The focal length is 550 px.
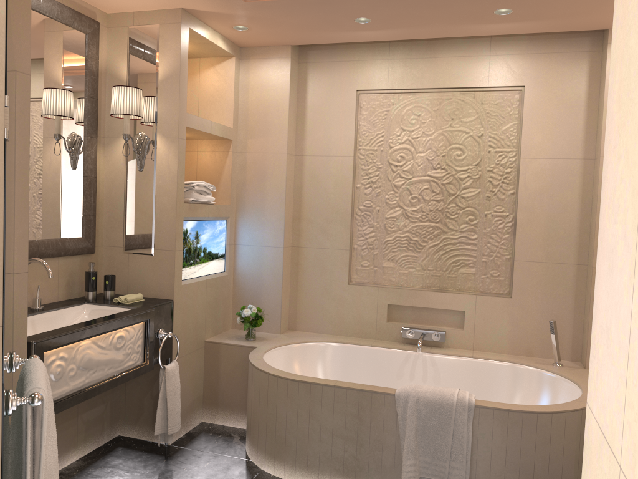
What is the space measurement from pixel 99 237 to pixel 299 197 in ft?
4.40

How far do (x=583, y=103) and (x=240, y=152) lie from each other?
2.21 m

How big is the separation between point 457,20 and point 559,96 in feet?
2.68

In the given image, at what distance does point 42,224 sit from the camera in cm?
282

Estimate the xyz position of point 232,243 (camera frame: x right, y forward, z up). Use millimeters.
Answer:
(-603, 3863, -28)

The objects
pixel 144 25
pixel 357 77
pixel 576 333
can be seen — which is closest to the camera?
pixel 144 25

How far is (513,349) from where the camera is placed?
3.50 metres

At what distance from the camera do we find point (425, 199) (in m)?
3.65

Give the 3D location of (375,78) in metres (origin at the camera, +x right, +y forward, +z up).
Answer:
(0.38, 3.69, 1.07)

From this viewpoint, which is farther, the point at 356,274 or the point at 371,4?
the point at 356,274

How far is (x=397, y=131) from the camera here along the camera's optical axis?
3.69 meters

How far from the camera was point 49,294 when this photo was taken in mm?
2922

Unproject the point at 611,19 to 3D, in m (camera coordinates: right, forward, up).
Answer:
(1.58, 2.99, 1.19)

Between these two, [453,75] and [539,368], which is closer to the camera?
[539,368]

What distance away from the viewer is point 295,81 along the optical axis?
3817 millimetres

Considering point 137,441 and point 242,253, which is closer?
point 137,441

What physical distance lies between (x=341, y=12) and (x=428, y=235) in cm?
149

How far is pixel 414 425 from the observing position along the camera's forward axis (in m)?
2.57

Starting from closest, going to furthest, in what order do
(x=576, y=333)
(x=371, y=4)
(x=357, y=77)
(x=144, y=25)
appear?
(x=371, y=4)
(x=144, y=25)
(x=576, y=333)
(x=357, y=77)

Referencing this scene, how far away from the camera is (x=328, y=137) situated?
12.5 ft

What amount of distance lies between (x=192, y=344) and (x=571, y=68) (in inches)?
112

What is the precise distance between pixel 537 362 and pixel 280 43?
261 centimetres

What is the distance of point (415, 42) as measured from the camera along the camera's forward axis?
3606 millimetres
